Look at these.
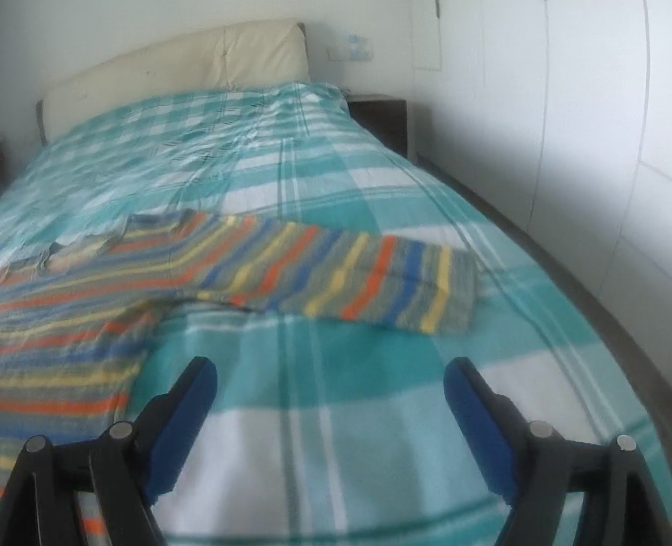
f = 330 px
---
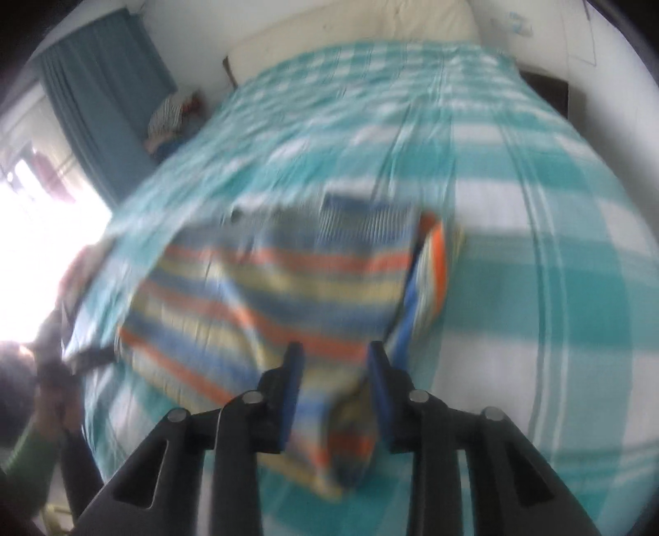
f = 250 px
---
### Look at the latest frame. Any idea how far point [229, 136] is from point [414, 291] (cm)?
The distance is about 91.1 centimeters.

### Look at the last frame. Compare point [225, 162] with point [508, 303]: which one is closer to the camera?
Pretty sure it's point [508, 303].

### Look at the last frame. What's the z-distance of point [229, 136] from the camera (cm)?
It's 75.5 centimeters away.

